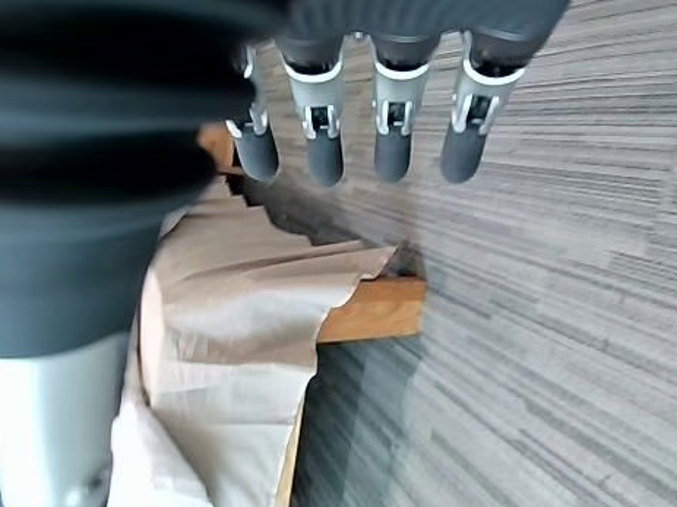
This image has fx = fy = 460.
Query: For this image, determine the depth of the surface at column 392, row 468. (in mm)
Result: ~950 mm
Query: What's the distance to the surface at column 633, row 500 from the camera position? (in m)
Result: ~0.579 m
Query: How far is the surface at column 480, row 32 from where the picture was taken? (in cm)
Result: ~8.6 cm
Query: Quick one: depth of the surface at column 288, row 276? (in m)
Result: ~0.771 m
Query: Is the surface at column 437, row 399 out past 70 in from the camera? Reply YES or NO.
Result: NO
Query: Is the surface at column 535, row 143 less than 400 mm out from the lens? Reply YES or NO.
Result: NO
